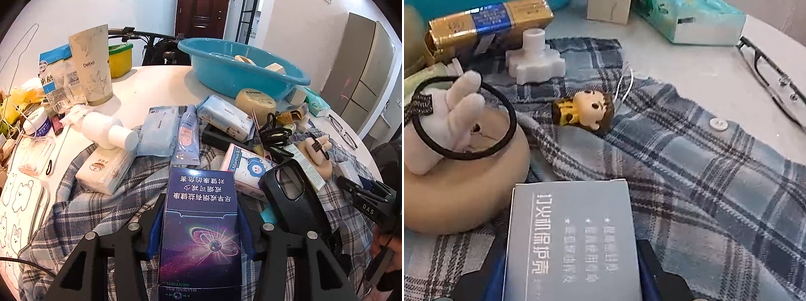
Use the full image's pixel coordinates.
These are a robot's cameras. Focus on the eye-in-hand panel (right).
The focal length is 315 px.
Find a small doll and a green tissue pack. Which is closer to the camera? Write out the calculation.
Small doll: pixel (585, 109), depth: about 16.8 cm
Green tissue pack: pixel (687, 10), depth: about 23.8 cm
Comparison: 16.8 < 23.8
Closer to the camera: small doll
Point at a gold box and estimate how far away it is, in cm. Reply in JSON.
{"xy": [490, 25], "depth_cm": 17.9}
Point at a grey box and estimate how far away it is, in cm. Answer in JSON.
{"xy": [572, 264], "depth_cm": 10.3}
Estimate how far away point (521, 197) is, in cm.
12.3
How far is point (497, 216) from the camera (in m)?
0.142
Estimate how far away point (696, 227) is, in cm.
12.4
